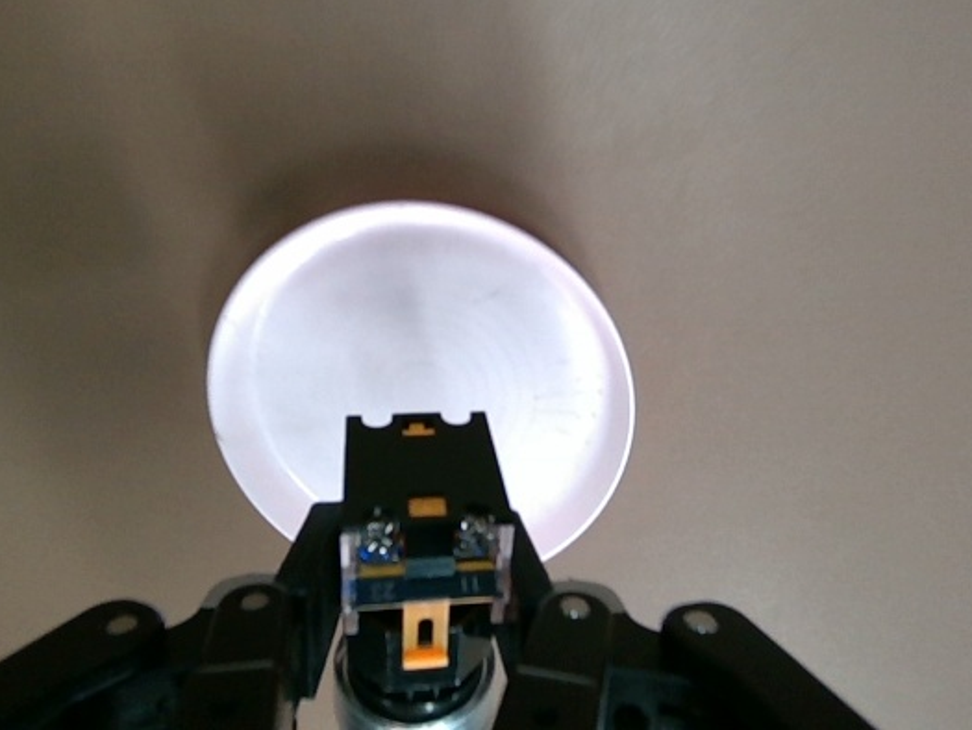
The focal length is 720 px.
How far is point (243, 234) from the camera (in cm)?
31.0
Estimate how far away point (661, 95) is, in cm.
27.9
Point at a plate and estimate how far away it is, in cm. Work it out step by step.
Position in the image: (389, 308)
Endpoints: (210, 358), (631, 392)
Size in the image = sqrt((631 - 210)^2 + (392 - 358)^2) = 422 px
True size ≈ 18.3 cm
Distance = focal length * true size / size in the image = 720 * 18.3 / 422 = 31.2 cm
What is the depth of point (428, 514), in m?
0.13
